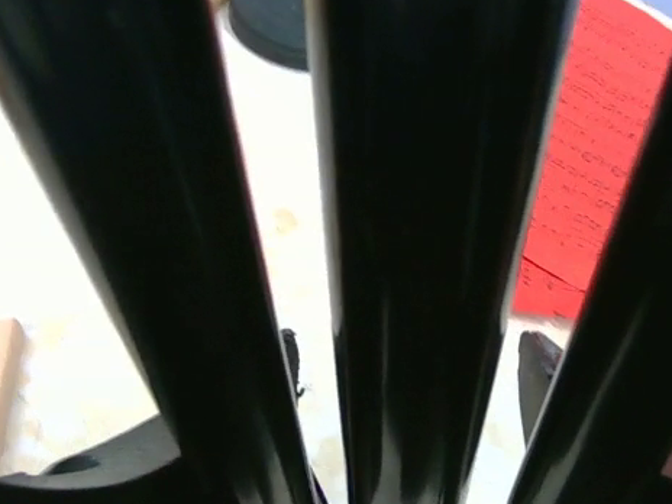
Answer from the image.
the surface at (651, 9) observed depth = 52.7 centimeters
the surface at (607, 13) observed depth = 46.6 centimeters
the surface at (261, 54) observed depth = 40.0 centimeters
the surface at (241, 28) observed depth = 40.5 centimeters
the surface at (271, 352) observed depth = 6.4 centimeters
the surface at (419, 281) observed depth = 6.2 centimeters
